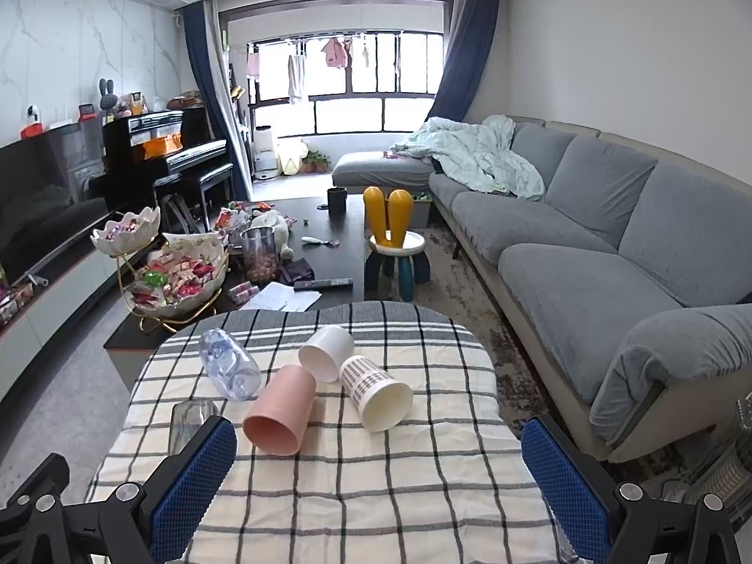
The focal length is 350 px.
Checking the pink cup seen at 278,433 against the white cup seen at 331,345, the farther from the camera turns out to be the white cup.
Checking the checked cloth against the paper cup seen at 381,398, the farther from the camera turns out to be the paper cup.
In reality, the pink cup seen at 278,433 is 6.5 cm wide.
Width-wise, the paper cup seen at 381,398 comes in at 5.9 cm.
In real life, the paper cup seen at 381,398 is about 10.1 cm long.
